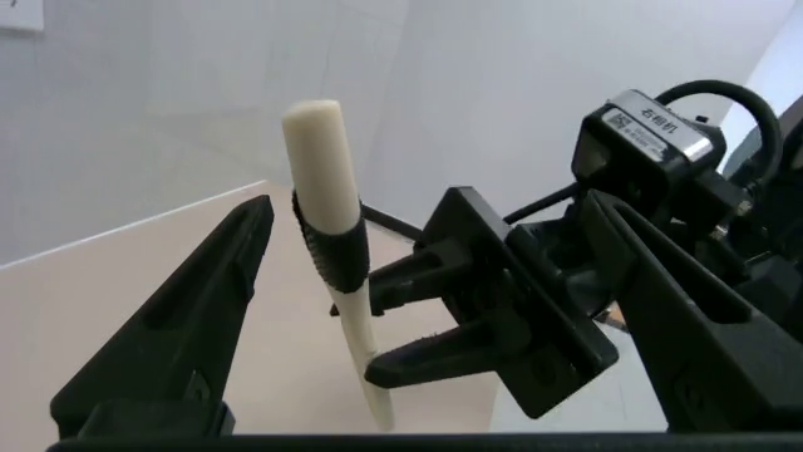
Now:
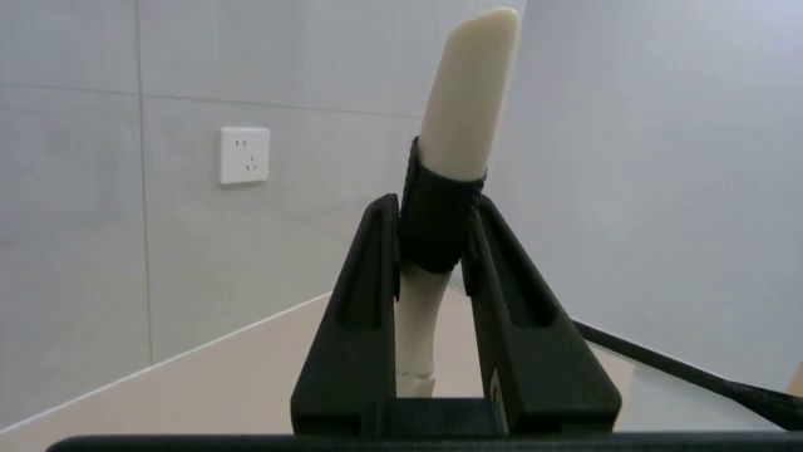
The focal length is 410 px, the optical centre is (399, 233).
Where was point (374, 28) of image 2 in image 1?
out of view
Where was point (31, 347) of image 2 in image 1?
out of view
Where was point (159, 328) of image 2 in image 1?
out of view
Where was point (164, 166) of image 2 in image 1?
out of view
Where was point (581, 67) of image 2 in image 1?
out of view
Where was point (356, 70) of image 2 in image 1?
out of view
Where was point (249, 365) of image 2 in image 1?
[19, 309]
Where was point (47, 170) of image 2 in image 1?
out of view
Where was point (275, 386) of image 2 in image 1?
[62, 337]
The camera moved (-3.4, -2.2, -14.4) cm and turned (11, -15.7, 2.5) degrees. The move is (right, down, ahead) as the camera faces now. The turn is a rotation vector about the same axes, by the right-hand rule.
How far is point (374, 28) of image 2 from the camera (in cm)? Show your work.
Same point in image 1: out of view, so can't triangulate
Depth by eye ≈ 82.7 cm
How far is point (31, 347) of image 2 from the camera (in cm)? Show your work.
Same point in image 1: out of view, so can't triangulate
Depth by eye ≈ 48.1 cm
